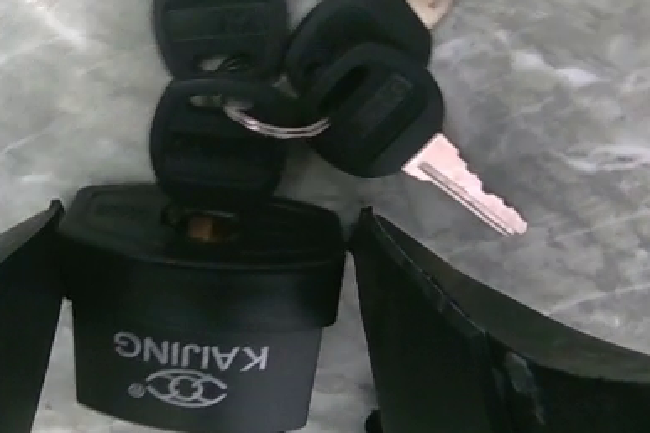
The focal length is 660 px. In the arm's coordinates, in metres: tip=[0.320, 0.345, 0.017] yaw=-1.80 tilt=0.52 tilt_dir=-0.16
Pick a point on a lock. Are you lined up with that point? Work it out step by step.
Lock: at (204, 311)
Spot straight below the gripper: (208, 225)
Offset right in the image ~ 0.001 m
Offset up in the image ~ -0.005 m
Image right, in the arm's axes = (cos(yaw), sin(yaw)) = (cos(-1.80), sin(-1.80)) = (-0.227, -0.974)
Image up, in the arm's axes = (-sin(yaw), cos(yaw)) = (0.974, -0.227)
Move = offset right * image right + offset up * image up = 0.001 * (-0.227, -0.974) + (-0.005) * (0.974, -0.227) = (-0.005, 0.000) m
Target = tip + move = (0.320, 0.345) + (-0.005, 0.000) = (0.315, 0.345) m
Length of the move = sqrt((-0.005)**2 + 0.000**2) = 0.005 m
Lined up (within 0.02 m)? 0.005 < 0.02, so yes
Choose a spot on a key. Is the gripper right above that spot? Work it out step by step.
Key: at (397, 14)
Spot straight below the gripper: (208, 225)
Offset right in the image ~ 0.038 m
Offset up in the image ~ 0.049 m
Image right, in the arm's axes = (cos(yaw), sin(yaw)) = (cos(-1.80), sin(-1.80)) = (-0.227, -0.974)
Image up, in the arm's axes = (-sin(yaw), cos(yaw)) = (0.974, -0.227)
Move = offset right * image right + offset up * image up = 0.038 * (-0.227, -0.974) + 0.049 * (0.974, -0.227) = (0.039, -0.048) m
Target = tip + move = (0.320, 0.345) + (0.039, -0.048) = (0.359, 0.297) m
Length of the move = sqrt(0.039**2 + (-0.048)**2) = 0.062 m
Lined up (within 0.02 m)? 0.062 >= 0.02, so no
